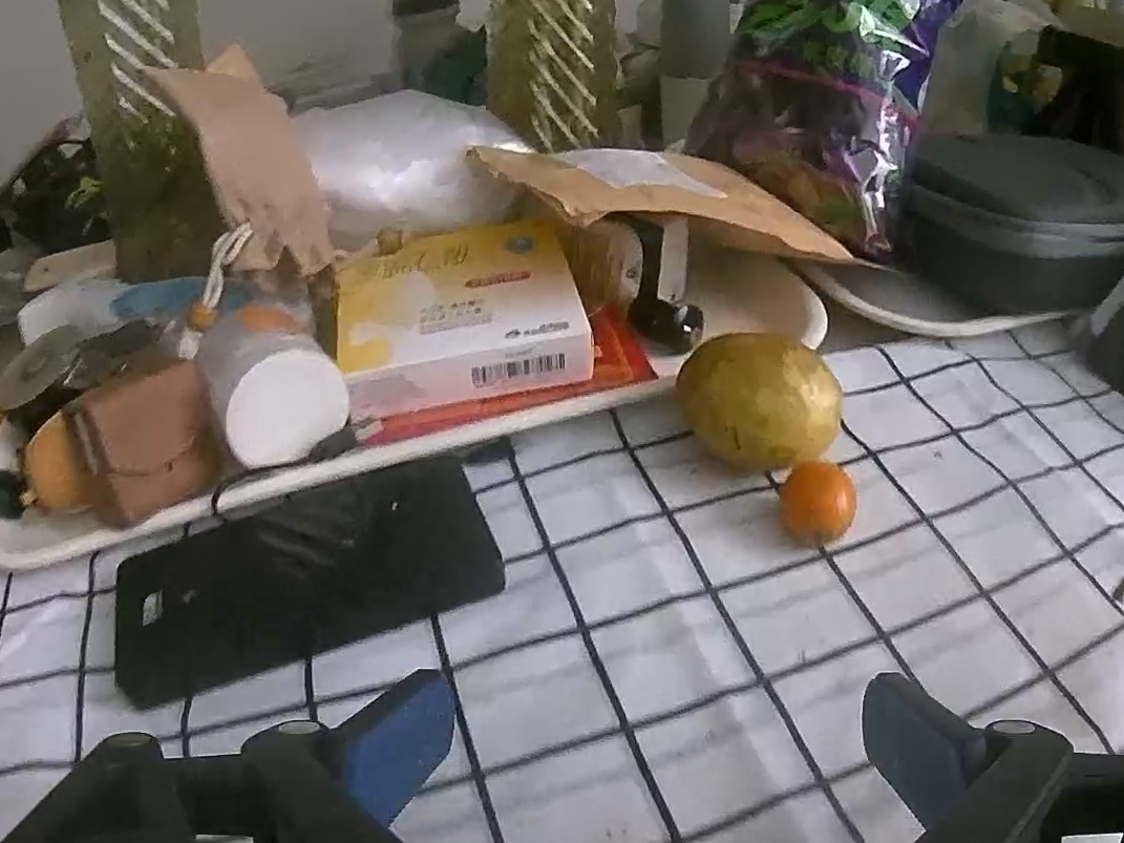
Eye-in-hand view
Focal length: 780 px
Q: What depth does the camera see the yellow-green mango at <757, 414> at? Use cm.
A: It's about 28.2 cm away.
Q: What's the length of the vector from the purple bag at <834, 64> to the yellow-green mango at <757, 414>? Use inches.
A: It's about 8.6 in.
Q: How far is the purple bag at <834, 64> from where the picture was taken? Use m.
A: It's roughly 0.355 m from the lens.
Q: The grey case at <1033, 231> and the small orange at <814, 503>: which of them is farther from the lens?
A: The grey case is more distant.
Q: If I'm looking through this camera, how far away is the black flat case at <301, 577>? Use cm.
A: Approximately 25.5 cm.
